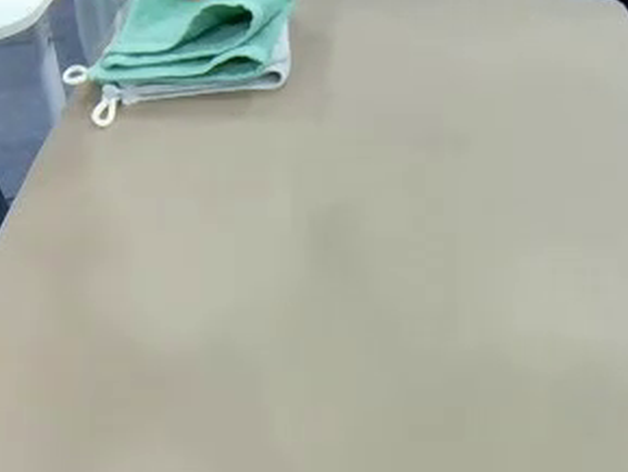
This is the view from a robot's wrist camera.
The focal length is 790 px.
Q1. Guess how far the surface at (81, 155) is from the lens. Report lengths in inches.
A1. About 26.4 inches.

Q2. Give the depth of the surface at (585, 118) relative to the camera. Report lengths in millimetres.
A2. About 689 millimetres.

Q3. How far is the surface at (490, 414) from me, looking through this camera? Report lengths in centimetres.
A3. About 44.4 centimetres.

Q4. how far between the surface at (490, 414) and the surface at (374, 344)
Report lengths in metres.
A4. About 0.086 metres.

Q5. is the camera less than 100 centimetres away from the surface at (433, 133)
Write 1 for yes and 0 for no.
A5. 1

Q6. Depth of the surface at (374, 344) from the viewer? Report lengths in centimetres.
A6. About 48.8 centimetres.

